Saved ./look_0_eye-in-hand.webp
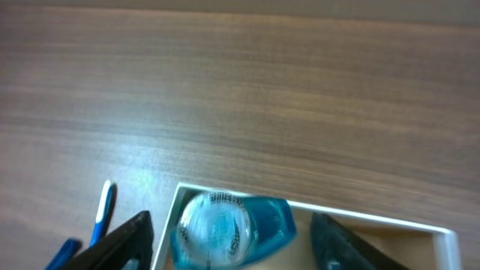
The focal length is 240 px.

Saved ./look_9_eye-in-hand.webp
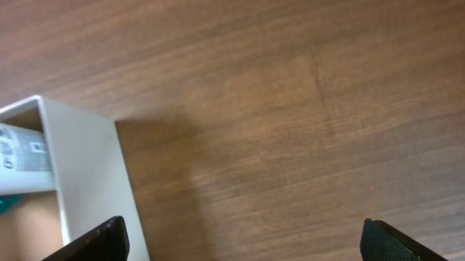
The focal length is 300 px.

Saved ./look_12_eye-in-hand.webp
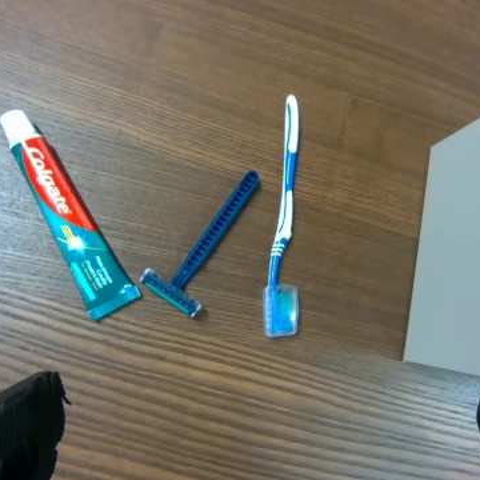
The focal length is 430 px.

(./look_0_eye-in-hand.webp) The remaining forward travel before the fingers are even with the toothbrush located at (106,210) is fifteen centimetres.
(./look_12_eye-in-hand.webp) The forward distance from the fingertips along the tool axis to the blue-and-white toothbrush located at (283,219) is twenty-three centimetres.
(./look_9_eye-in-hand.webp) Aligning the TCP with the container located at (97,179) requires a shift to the left.
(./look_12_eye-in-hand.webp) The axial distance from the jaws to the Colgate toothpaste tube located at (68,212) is nineteen centimetres.
